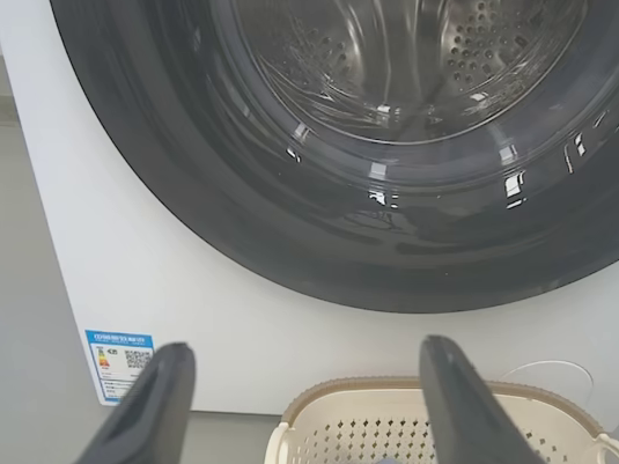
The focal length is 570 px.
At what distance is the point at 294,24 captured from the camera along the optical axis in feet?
1.422

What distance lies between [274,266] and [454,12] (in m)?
0.234

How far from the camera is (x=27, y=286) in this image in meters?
0.789

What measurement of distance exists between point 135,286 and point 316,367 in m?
0.190

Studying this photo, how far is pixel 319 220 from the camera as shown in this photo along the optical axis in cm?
42.6

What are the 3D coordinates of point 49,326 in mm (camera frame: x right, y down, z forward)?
(-331, 122, 728)

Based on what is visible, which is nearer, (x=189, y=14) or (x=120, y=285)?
(x=189, y=14)

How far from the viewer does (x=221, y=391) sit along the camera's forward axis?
59.1 cm

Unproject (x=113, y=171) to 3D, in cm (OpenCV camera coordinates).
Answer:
(-15.0, -4.5, 44.4)

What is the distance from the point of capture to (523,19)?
420 mm

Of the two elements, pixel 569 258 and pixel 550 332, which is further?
pixel 550 332

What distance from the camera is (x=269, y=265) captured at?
0.450 m

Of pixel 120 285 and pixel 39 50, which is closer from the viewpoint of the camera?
pixel 39 50

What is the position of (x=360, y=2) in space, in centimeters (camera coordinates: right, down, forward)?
(3.7, -16.8, 42.7)

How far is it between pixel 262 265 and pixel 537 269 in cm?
21.0

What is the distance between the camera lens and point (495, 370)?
21.86 inches

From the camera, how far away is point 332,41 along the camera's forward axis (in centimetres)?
44.5

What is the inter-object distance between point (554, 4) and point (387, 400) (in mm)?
352

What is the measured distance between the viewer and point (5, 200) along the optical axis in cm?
97.2

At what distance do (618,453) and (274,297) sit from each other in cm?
30.6

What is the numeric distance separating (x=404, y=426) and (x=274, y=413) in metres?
0.151
